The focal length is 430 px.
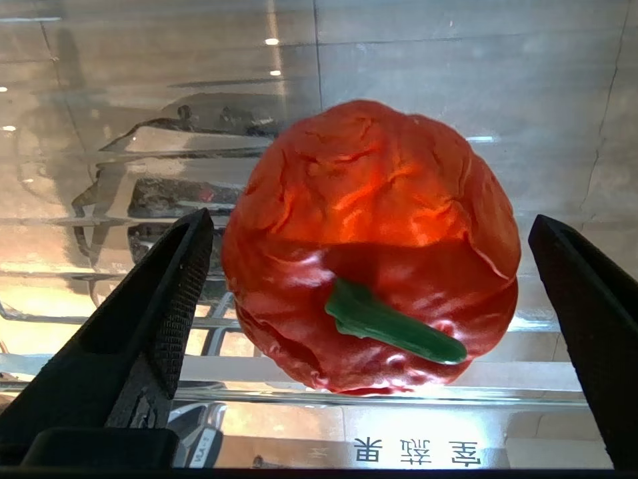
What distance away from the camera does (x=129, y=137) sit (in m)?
1.036

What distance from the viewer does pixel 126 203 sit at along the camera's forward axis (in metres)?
1.117

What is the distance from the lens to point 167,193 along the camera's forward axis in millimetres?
1085

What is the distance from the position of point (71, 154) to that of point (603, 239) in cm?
126.1

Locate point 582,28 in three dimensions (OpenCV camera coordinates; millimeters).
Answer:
(502, -402, 805)

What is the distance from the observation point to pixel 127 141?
1.042m

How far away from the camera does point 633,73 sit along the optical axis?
0.825 meters

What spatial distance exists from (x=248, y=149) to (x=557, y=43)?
671 millimetres

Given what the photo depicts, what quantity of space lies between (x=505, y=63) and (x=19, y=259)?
4.359ft

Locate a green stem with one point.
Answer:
(394, 323)

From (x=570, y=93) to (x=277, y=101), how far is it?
605mm

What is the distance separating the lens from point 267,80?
0.936 m

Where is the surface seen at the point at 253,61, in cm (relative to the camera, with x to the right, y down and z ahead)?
(-13.7, -37.4, 92.1)

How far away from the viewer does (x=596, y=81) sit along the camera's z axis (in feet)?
2.758

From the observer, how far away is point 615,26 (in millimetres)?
796

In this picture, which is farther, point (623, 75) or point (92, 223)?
point (92, 223)
